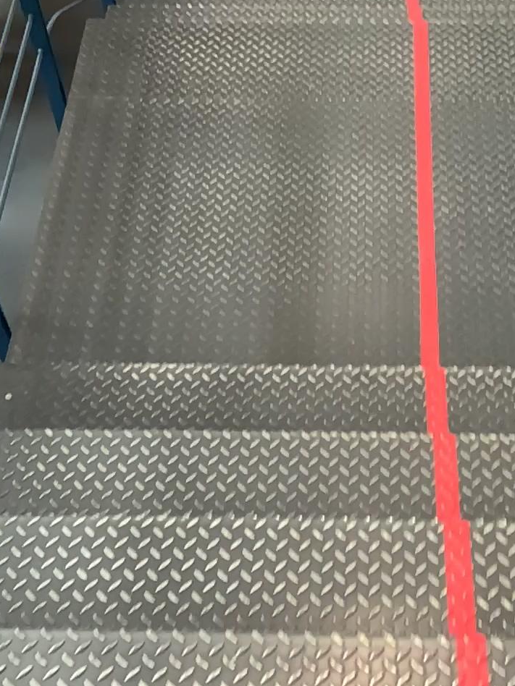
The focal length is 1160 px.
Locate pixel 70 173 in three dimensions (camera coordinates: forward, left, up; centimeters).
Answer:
(352, 56, 52)

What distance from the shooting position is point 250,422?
2.68 m

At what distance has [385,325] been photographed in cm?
309

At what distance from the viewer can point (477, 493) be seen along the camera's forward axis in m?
2.41

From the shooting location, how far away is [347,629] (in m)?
2.00

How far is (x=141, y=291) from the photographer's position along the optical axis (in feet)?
10.6

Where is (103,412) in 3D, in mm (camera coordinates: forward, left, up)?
(2755, 361, -160)

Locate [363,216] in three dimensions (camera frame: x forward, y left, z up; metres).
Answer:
(3.36, -0.31, 0.37)

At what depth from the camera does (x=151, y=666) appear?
1.93 metres

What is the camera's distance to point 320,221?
3360 mm

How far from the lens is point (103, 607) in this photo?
209 centimetres

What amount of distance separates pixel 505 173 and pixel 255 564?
1706mm

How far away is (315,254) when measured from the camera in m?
3.29

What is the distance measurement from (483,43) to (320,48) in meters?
0.57
